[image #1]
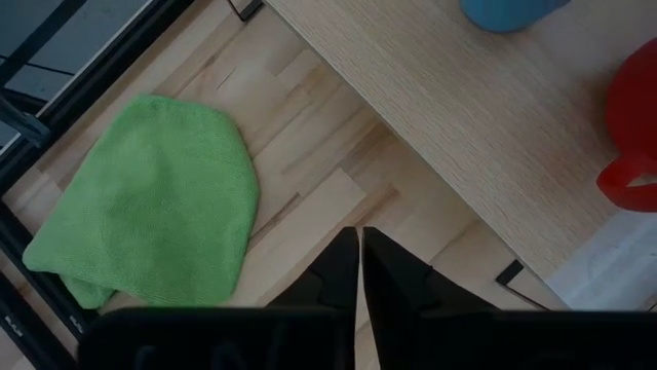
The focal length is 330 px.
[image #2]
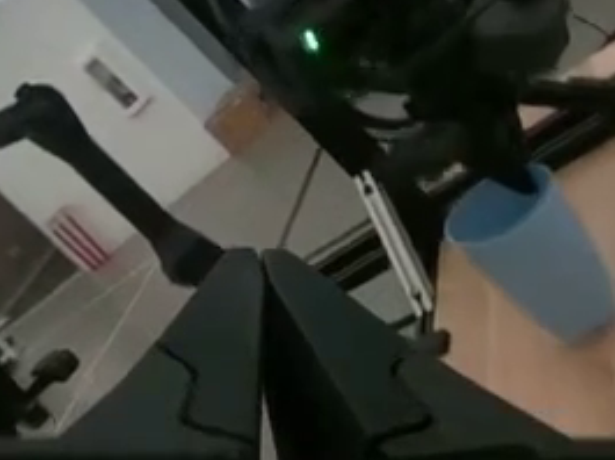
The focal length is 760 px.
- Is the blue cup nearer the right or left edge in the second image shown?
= right
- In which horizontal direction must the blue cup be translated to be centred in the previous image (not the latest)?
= left
